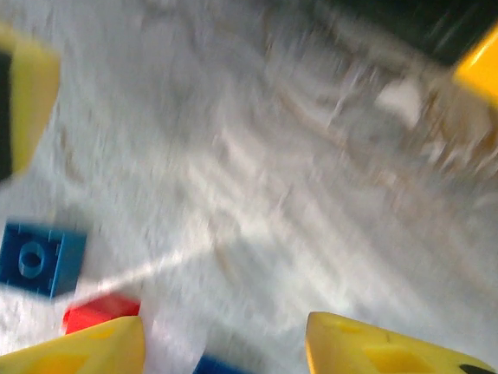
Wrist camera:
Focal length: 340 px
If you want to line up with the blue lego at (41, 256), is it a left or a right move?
Hmm, left.
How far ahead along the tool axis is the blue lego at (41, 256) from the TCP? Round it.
6cm in the pointing direction.
